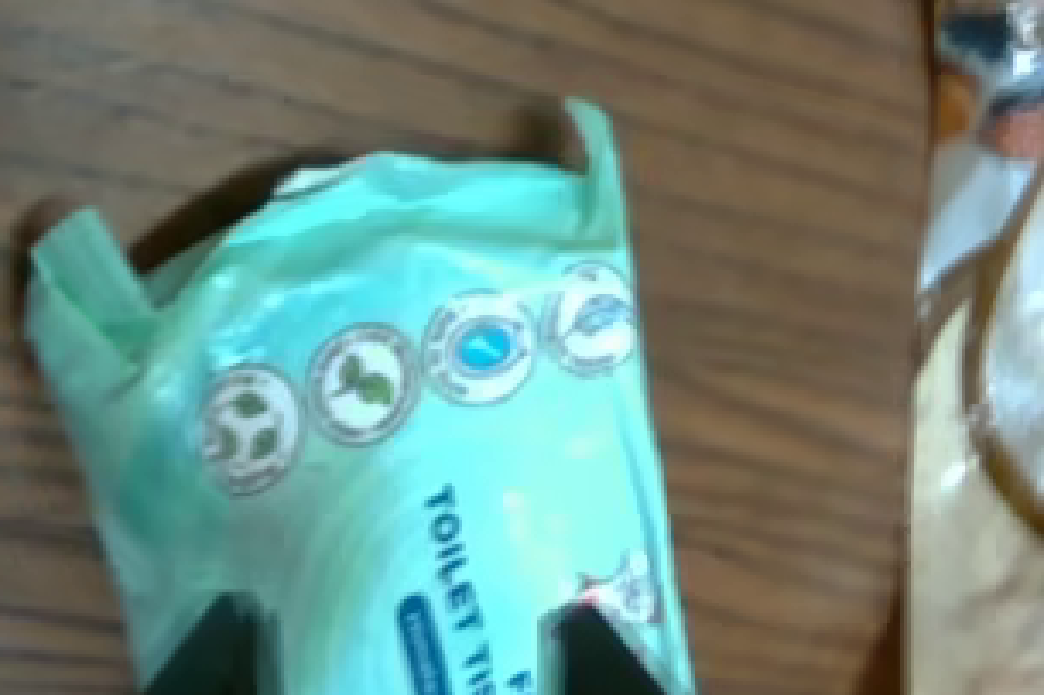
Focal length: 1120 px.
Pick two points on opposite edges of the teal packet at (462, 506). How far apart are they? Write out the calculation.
Physical span ≈ 6.3 cm
Endpoints: (121, 585), (658, 462)
Span in the image = sqrt((658 - 121)^2 + (585 - 462)^2) = 551 px
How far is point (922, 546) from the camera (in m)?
0.217
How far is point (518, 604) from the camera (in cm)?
11.6
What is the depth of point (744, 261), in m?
0.186
